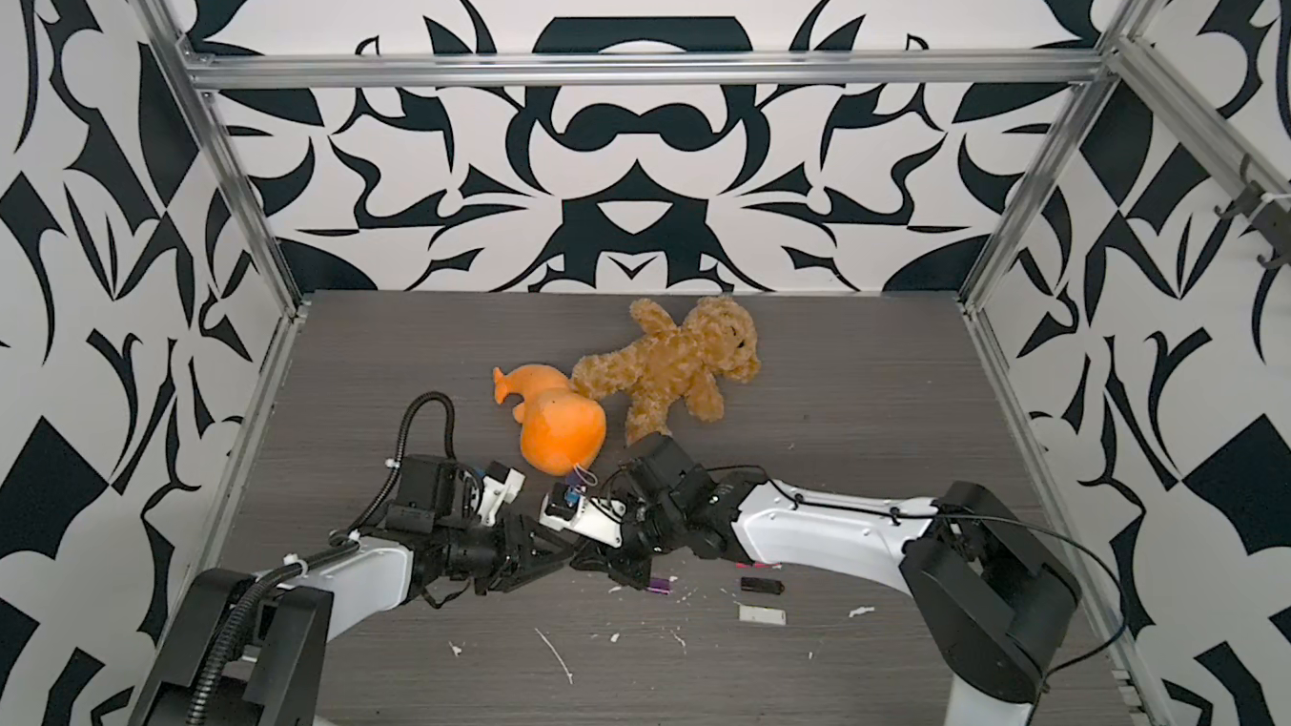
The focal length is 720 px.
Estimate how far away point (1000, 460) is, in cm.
106.4
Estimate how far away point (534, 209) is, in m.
1.139
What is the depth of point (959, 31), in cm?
93.0
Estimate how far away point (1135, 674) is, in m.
0.892
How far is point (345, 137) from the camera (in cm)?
103.0
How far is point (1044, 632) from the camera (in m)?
0.491
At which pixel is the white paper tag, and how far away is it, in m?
(778, 616), 0.885 m
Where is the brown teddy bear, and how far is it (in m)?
(689, 357), 1.061 m
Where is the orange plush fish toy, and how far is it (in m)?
(564, 428), 0.962 m
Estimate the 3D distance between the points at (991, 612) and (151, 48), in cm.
108.1
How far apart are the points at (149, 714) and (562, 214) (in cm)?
87.1
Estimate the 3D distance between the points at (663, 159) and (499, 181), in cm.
25.0
